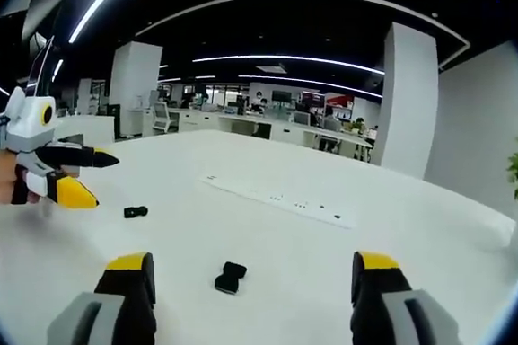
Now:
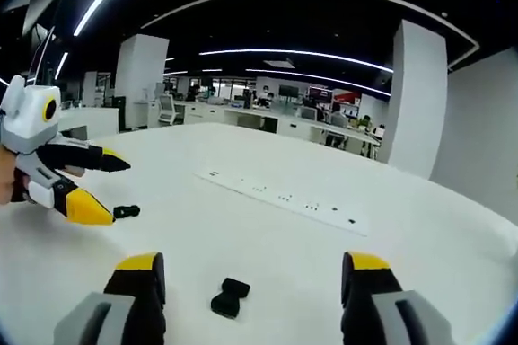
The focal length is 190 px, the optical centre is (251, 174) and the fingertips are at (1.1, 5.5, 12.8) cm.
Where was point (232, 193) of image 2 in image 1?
[230, 195]
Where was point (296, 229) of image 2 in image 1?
[287, 224]
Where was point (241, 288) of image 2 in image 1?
[239, 270]
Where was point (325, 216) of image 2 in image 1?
[313, 212]
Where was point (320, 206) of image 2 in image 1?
[309, 204]
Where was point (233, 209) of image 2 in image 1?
[230, 208]
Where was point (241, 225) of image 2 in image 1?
[238, 221]
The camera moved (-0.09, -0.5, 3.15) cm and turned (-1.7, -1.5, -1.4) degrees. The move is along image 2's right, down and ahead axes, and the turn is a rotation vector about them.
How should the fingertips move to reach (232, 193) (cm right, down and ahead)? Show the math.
In image 1: (230, 195)
Lens distortion: small
With the camera's turn undone = (230, 195) rotated by (1.7, 1.5, 1.4) degrees = (235, 189)
Disparity in y = 189 - 193 = -4 px, too small to triangulate
Depth: about 28.2 cm
Right of the camera = (x - centre x) * depth / focal length = (232 - 251) * 28.2 / 190 = -2.8 cm
Down from the camera = (y - centre y) * depth / focal length = (193 - 174) * 28.2 / 190 = 2.8 cm
Offset = (right, down, depth) - fingertips = (-2.8, 2.8, 28.2) - (1.1, 5.5, 12.8) = (-3.9, -2.7, 15.4) cm
Would closing now pinch that exact spot? no
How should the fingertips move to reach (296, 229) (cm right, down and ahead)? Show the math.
In image 1: (287, 224)
Lens distortion: too large to triangulate
Depth: about 21.4 cm
Right of the camera: about 5.4 cm
Down from the camera: about 6.6 cm
Offset = (right, down, depth) - fingertips = (5.4, 6.6, 21.4) - (1.1, 5.5, 12.8) = (4.3, 1.1, 8.6) cm
Would closing now pinch that exact spot? no
